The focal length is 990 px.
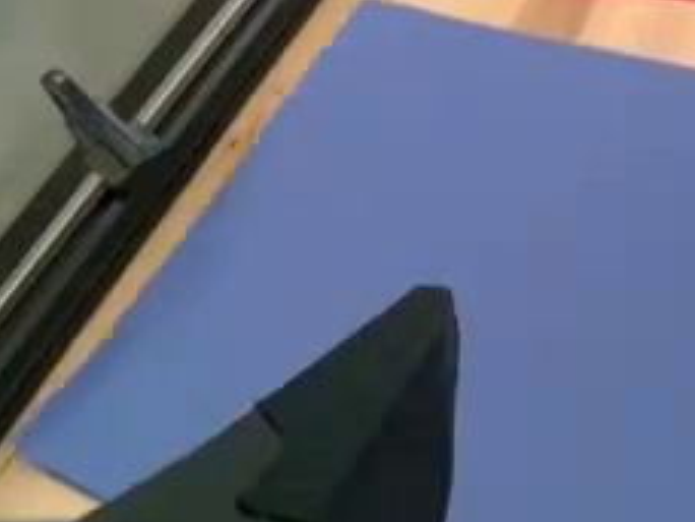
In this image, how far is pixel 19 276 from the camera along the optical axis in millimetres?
390

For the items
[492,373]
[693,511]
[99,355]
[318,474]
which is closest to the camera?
[318,474]

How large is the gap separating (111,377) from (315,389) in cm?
30.2

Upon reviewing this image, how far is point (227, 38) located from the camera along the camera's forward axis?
43.9cm

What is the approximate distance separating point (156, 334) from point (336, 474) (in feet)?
1.04

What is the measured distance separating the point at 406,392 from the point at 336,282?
11.14 inches

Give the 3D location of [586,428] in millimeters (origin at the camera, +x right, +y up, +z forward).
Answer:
(73, -51, 297)

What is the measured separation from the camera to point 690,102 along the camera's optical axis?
0.35 metres

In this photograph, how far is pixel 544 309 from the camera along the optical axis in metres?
0.33

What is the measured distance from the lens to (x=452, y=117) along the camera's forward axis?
392mm

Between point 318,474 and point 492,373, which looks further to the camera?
point 492,373

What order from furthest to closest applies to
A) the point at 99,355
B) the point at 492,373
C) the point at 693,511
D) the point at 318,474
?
the point at 99,355, the point at 492,373, the point at 693,511, the point at 318,474

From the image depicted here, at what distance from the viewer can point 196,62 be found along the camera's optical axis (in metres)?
0.43

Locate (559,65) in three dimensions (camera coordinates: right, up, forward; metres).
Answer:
(0.086, 0.079, 0.389)

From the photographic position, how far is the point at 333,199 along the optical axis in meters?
0.39

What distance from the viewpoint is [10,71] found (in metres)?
1.91

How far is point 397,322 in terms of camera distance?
3.74 inches

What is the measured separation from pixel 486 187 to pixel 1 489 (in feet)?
0.63

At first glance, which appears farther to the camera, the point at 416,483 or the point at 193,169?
the point at 193,169

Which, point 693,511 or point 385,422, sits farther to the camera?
point 693,511

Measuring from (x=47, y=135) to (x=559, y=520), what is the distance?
161.5 centimetres

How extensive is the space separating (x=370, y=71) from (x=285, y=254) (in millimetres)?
95

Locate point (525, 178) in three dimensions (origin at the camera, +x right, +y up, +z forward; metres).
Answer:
(0.066, 0.030, 0.360)
